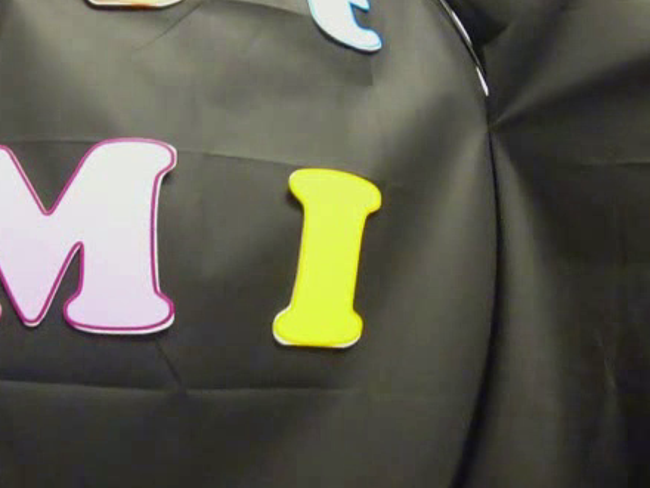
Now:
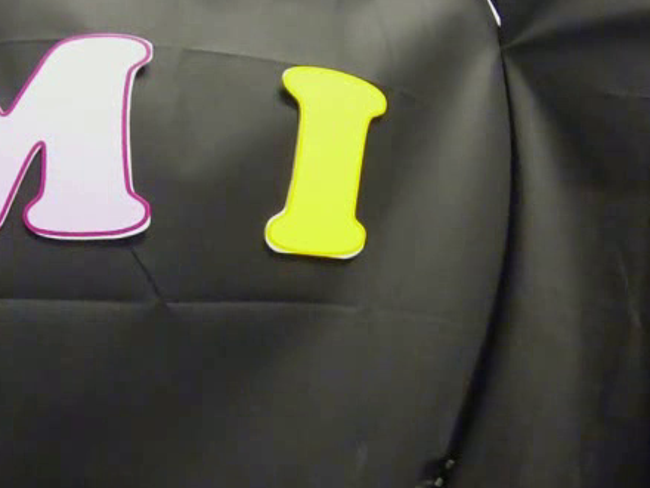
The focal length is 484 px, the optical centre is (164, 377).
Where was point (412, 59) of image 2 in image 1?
[406, 150]
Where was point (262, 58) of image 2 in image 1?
[271, 161]
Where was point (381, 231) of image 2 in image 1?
[376, 319]
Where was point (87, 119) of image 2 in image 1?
[120, 222]
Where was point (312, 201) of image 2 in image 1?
[314, 297]
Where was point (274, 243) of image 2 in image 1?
[280, 336]
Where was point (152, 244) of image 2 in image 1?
[175, 338]
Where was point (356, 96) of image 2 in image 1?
[354, 195]
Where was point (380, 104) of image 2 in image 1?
[375, 200]
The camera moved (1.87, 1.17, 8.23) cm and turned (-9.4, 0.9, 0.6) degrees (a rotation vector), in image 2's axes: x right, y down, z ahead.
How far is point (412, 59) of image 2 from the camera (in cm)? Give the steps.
Same point in image 1: (406, 150)
Lens distortion: too large to triangulate
Depth by eye ≈ 51.0 cm
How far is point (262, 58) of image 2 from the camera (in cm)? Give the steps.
Same point in image 1: (271, 161)
Lens distortion: too large to triangulate
Depth by eye ≈ 49.3 cm
